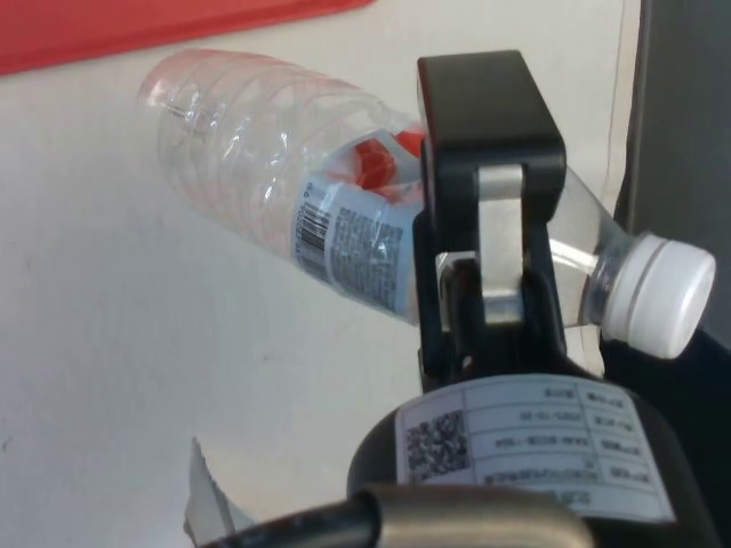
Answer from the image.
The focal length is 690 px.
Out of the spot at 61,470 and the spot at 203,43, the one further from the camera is the spot at 61,470.
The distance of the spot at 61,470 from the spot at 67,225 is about 23.6 centimetres.
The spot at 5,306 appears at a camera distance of 53.7 centimetres.
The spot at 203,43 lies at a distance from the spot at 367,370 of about 33.0 centimetres.
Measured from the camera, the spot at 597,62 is 58.5 centimetres away.
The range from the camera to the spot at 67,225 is 52.2 centimetres.
